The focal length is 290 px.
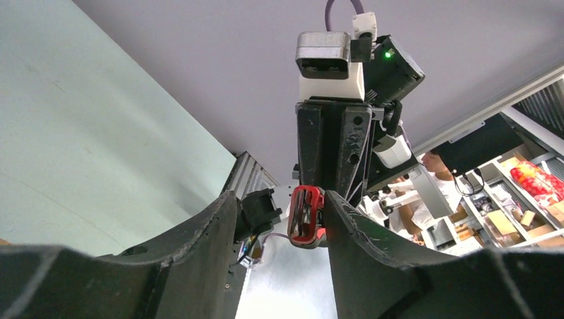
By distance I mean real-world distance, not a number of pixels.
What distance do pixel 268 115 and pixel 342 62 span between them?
64.9 cm

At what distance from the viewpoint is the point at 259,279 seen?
677 mm

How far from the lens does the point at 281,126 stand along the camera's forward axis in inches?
34.64

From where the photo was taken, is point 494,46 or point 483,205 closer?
point 494,46

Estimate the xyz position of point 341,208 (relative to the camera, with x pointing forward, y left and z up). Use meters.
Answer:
(0.112, -0.022, -0.019)

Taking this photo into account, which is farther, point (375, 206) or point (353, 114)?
point (375, 206)

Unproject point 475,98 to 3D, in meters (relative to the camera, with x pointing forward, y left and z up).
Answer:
(0.771, -0.522, 0.169)

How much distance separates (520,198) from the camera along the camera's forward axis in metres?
3.659

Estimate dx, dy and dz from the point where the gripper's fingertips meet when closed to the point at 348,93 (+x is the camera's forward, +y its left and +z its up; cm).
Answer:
(11.1, -6.1, 7.9)

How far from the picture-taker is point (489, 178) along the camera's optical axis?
4.179 metres

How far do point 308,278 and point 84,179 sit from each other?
628 millimetres

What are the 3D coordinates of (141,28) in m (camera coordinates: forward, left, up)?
(0.760, 0.383, 0.354)

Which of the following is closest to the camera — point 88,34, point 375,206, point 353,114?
point 353,114

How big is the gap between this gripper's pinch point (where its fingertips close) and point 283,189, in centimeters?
48.0

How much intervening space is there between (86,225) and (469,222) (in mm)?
4594

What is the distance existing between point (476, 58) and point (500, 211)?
3.865 meters

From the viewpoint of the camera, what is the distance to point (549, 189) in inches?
135.81

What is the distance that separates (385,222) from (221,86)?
3.792ft

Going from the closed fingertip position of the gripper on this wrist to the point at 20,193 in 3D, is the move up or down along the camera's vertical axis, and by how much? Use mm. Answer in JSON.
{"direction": "down", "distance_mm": 30}

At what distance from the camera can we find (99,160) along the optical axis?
51.9 centimetres

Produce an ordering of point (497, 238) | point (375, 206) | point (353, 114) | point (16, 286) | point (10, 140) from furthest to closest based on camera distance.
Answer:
1. point (497, 238)
2. point (375, 206)
3. point (10, 140)
4. point (353, 114)
5. point (16, 286)

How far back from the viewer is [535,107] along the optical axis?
158.05 inches

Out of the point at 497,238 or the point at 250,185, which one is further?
the point at 497,238

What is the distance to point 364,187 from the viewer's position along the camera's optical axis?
29.4cm

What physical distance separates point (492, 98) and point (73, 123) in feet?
3.232

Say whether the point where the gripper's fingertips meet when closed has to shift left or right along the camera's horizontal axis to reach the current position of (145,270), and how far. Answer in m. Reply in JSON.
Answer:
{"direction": "left", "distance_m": 0.020}

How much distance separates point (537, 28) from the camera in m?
0.672
